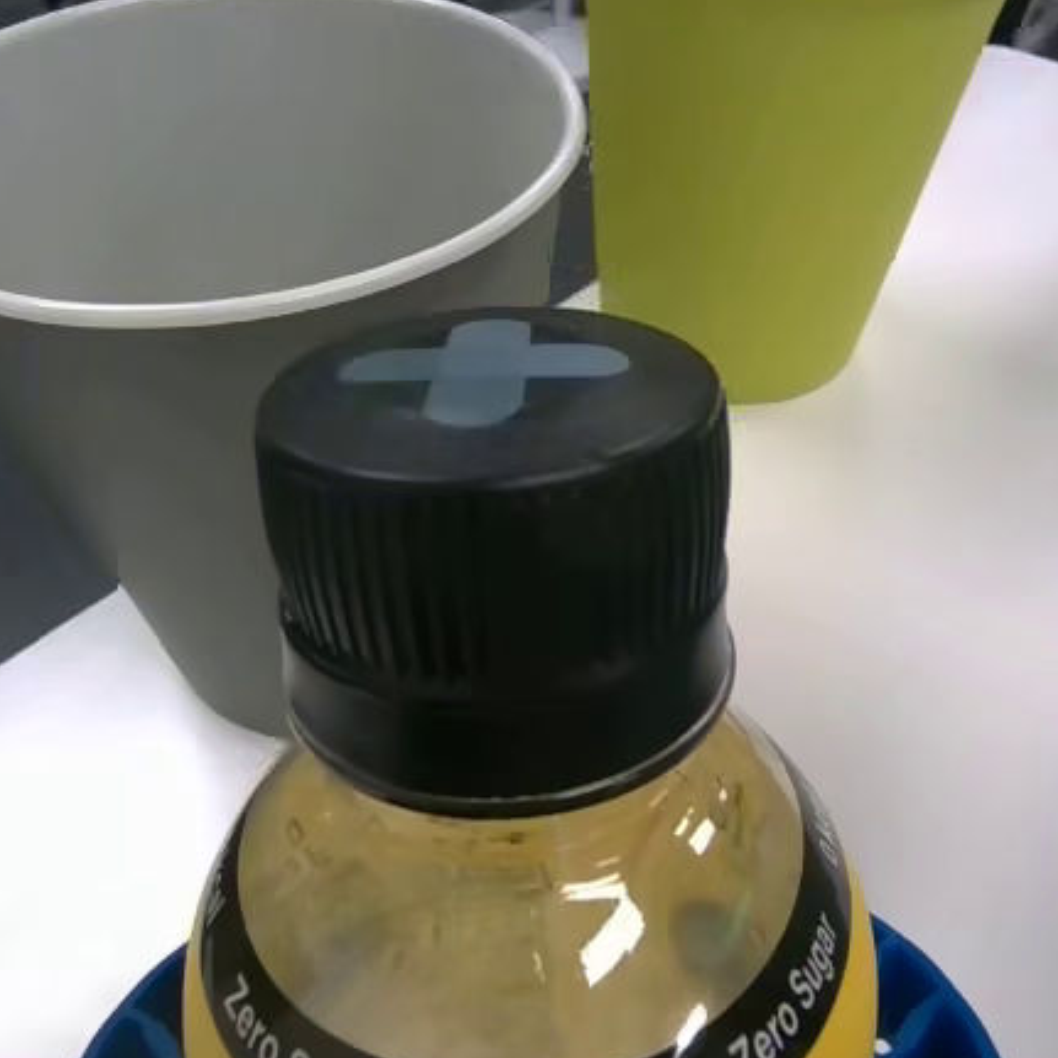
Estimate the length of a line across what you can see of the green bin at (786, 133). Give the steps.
Real size ≈ 18.2 cm
Edge pixels: (588, 11), (931, 170)
Size in the image = √((931 − 588)² + (170 − 11)²) = 378 px
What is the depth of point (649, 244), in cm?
49.9
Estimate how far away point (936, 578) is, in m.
0.469
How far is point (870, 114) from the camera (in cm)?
41.4
